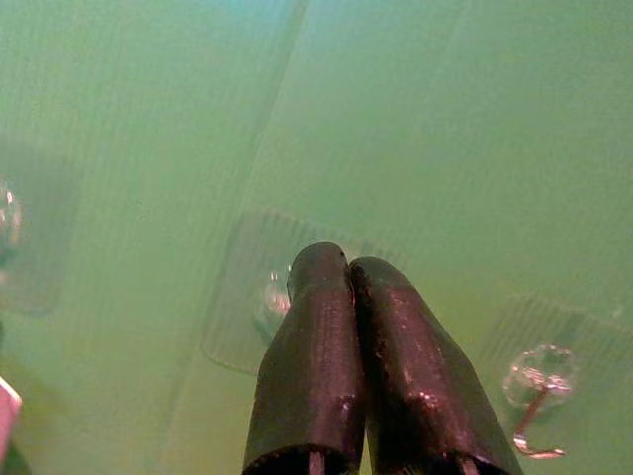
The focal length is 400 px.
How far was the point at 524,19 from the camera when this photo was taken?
119 millimetres

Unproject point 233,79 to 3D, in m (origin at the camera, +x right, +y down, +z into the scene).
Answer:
(-0.026, -0.048, 0.126)

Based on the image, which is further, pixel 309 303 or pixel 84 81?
pixel 84 81

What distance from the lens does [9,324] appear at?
14.8cm

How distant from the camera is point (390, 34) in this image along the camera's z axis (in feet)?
0.40

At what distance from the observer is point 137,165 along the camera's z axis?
0.437 ft

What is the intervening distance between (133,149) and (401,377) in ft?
0.38

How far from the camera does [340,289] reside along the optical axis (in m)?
0.07

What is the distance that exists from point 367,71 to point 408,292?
80 millimetres

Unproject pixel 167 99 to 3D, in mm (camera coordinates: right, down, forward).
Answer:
(-48, -43, 128)

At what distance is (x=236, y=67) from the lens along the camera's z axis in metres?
0.12

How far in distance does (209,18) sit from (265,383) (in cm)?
11.1

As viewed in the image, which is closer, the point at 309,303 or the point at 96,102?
the point at 309,303

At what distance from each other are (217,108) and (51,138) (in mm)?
57

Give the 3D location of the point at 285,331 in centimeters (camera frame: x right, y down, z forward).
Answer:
(-0.5, 1.6, 6.6)

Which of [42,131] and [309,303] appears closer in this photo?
[309,303]

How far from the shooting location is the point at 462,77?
12.3 cm

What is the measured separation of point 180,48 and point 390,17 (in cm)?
6.5

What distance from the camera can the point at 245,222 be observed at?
137mm

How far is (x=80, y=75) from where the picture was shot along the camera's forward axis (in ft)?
0.42
